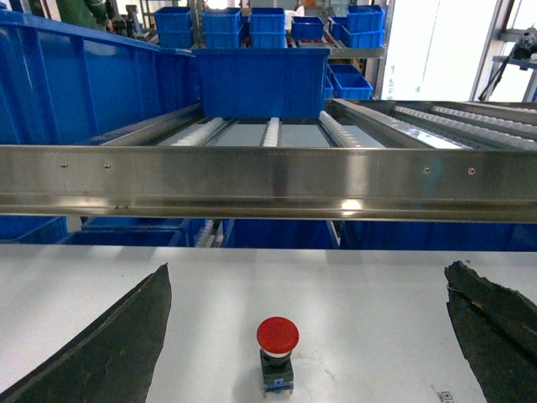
Query: Determine, in the wrist camera frame, whether the TCP must shift up or down to point straight at the red button seen at (277, 345).
[A] up
[B] down
Result: [B]
Query: how far till the fingertips are even with the red button seen at (277, 345)
[A] 11.8 centimetres
[B] 16.8 centimetres
[C] 8.3 centimetres
[D] 5.8 centimetres
Result: [A]
Query: what sideways move puts the gripper in line with the red button seen at (277, 345)? Measure in cm.
Result: 0.8 centimetres to the left
